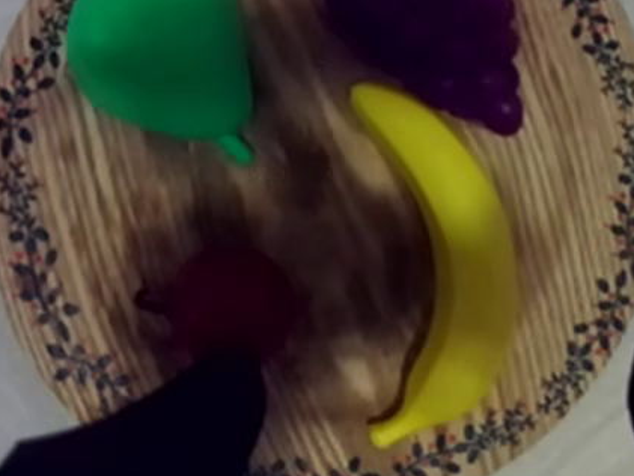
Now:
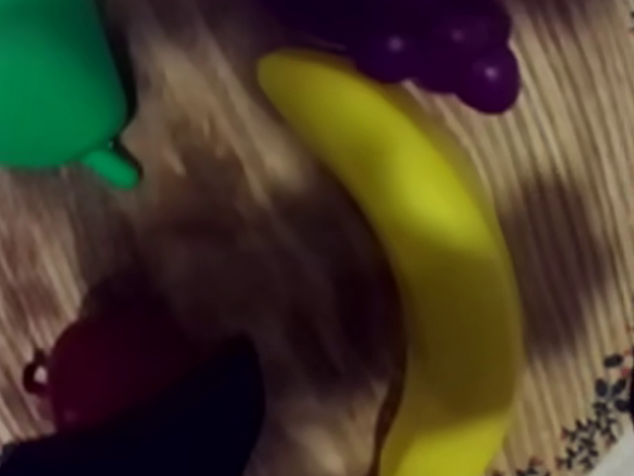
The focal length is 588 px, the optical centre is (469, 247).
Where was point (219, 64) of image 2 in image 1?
[318, 88]
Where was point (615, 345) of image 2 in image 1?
[582, 316]
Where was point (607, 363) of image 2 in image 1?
[576, 330]
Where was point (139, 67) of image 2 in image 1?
[259, 82]
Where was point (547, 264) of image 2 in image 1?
[534, 250]
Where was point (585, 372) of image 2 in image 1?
[559, 335]
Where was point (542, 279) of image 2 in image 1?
[531, 261]
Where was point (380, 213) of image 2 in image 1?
[429, 192]
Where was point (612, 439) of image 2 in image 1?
[579, 392]
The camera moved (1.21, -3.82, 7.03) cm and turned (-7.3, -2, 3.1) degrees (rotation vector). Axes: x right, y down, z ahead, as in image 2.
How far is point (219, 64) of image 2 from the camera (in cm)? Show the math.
Match in image 1: (318, 88)
Lens distortion: too large to triangulate
Estimated depth: about 14.7 cm
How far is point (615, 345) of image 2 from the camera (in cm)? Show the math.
Match in image 1: (582, 316)
Lens distortion: small
Corrected for the turn = (582, 316) rotated by (7.3, 2, -3.1) degrees = (604, 234)
Parallax in y = 234 - 345 = -111 px
Pixels from centre = 234 - 247 = -13 px
Depth = (focal length * move down - pixels from centre * move ahead) / parallax = (588 * (-3.82) - (-13) * 7.03) / (-111) = (-2246.16 - (-91.39)) / (-111) = -2154.77 / (-111) = 19.4 cm
